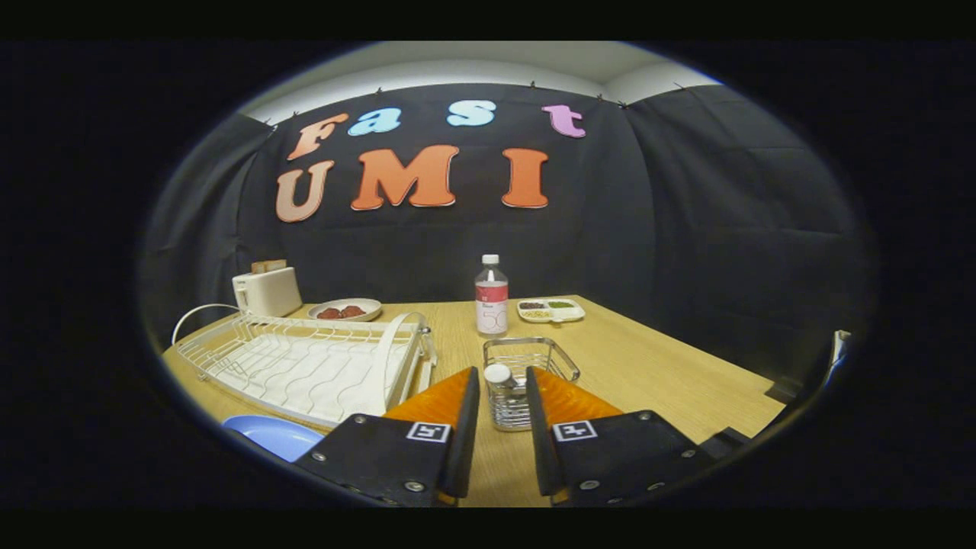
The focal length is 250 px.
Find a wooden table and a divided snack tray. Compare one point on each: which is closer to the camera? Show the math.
Wooden table: at (649, 374), depth ≈ 27.1 cm
Divided snack tray: at (551, 309), depth ≈ 56.8 cm
Depths: 27.1 < 56.8
Closer: wooden table
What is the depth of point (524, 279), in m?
0.758
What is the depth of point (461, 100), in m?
0.632
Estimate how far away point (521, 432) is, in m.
0.196
